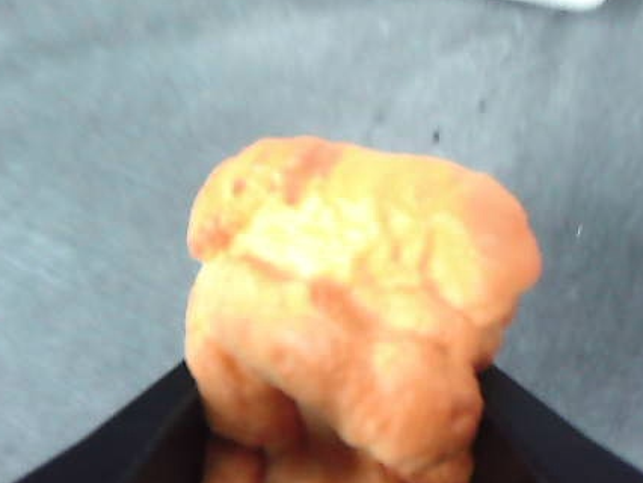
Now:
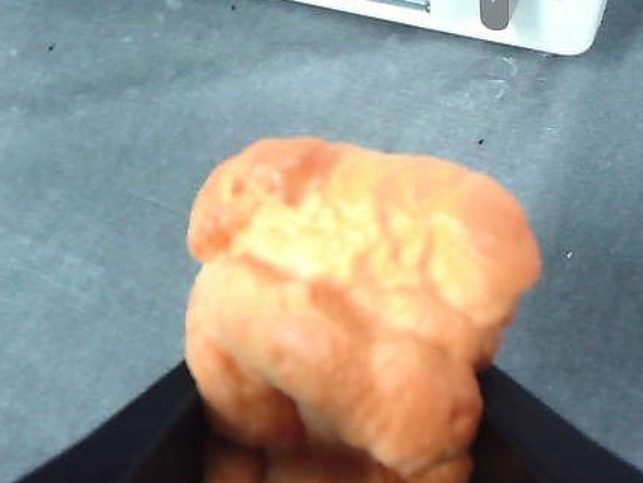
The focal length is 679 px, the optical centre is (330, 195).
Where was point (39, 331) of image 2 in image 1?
[5, 317]
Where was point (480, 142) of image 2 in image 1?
[481, 106]
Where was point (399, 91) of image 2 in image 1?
[392, 50]
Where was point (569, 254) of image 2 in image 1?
[579, 229]
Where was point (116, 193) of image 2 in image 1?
[85, 166]
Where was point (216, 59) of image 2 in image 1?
[191, 16]
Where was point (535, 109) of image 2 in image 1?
[542, 69]
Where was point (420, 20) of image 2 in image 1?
out of view
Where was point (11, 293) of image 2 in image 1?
out of view
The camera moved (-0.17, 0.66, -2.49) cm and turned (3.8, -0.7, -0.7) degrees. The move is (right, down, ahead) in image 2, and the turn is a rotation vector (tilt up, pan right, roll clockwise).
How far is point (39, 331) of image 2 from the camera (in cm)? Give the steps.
Match in image 1: (5, 317)
Lens distortion: small
Without the rotation = (5, 317) rotated by (-3.8, 0.7, 0.7) degrees = (9, 359)
Disparity in x = 9 - 39 = -30 px
Pixels from centre = 9 - 330 = -321 px
Depth = (focal length * move right - pixels from centre * move ahead) / disparity = (679 * (-0.17) - (-321) * (-2.49)) / (-30) = (-115.43 - 799.29) / (-30) = -914.72 / (-30) = 30.5 cm
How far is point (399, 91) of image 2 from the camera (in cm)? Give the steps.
Match in image 1: (392, 50)
Lens distortion: small
Without the rotation = (392, 50) rotated by (-3.8, 0.7, 0.7) degrees = (401, 97)
Disparity in y = 97 - 91 = 6 px, too small to triangulate
Depth by eye ≈ 31.0 cm
